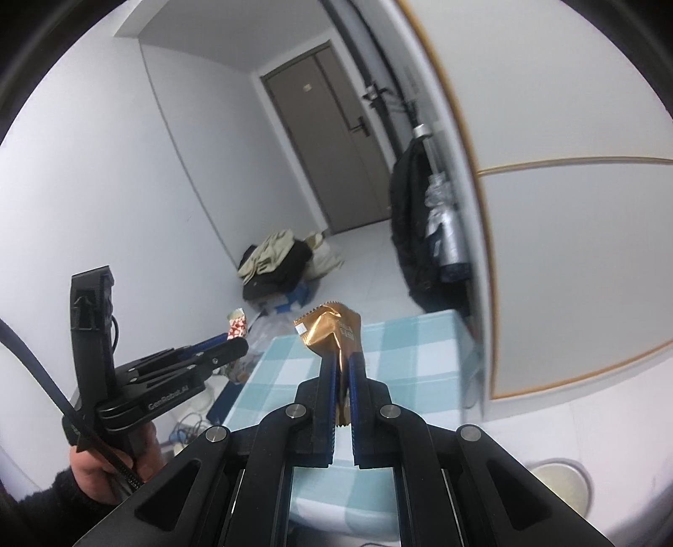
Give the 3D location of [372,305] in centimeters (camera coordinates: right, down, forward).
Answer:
(15.1, 7.0, 135.8)

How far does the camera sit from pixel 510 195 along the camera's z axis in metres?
0.296

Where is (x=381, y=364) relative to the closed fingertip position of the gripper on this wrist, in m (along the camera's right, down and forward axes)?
(0.065, 0.088, 0.303)

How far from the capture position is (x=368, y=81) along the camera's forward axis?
0.750 meters

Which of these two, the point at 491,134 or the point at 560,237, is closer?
the point at 491,134

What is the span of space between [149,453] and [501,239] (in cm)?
49.1

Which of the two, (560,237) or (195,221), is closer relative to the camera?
(560,237)

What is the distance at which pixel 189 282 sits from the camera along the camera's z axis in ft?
3.906

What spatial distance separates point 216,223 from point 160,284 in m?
0.565

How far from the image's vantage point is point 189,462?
0.169 feet

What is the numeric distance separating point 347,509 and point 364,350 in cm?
29.1

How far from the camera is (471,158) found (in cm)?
28.7

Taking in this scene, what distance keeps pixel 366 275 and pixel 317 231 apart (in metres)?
1.234

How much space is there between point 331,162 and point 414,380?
2440mm

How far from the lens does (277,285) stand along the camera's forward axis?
1.404 meters

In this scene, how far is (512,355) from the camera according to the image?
459mm

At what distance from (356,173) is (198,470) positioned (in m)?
2.604

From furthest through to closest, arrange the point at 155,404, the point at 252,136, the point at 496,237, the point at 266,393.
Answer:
the point at 252,136
the point at 266,393
the point at 496,237
the point at 155,404

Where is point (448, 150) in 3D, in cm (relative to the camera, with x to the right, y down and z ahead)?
(15.6, -21.0, 32.1)

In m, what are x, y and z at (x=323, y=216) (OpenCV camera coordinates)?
(-0.208, -0.800, 2.683)

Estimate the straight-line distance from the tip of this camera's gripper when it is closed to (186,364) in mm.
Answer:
126

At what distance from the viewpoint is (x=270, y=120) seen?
2.130 meters

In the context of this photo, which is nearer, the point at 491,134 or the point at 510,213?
the point at 491,134

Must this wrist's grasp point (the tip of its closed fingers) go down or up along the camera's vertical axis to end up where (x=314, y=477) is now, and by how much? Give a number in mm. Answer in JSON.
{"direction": "down", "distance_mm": 222}

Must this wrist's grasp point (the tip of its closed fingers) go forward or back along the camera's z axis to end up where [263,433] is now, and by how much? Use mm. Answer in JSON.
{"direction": "back", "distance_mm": 63}

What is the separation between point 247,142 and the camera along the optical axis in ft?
5.872

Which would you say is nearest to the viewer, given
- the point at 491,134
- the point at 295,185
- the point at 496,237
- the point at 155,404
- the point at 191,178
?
the point at 155,404
